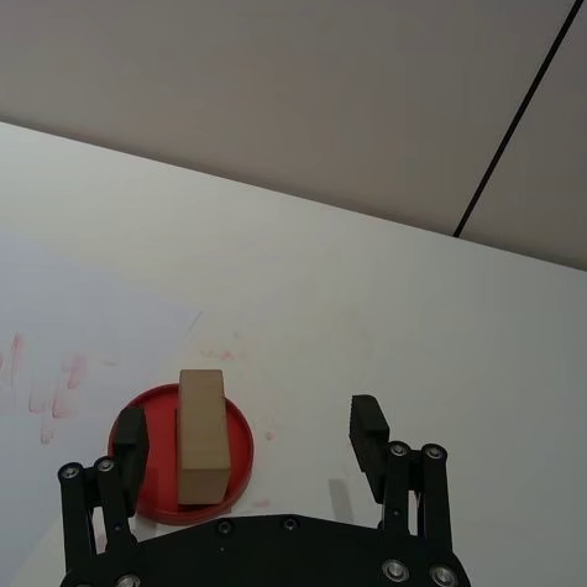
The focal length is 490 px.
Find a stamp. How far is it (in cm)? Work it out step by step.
Pixel: (202, 434)
Edge pixels: (204, 370), (204, 503)
Size in pixels = 503 - 370 = 133 px
Physical size ≈ 5.3 cm
Distance from the camera = focal length · physical size / size in pixels = 490 · 5.3 / 133 = 19.5 cm
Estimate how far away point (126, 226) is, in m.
0.350
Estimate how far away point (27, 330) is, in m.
0.270
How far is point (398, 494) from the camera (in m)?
0.140
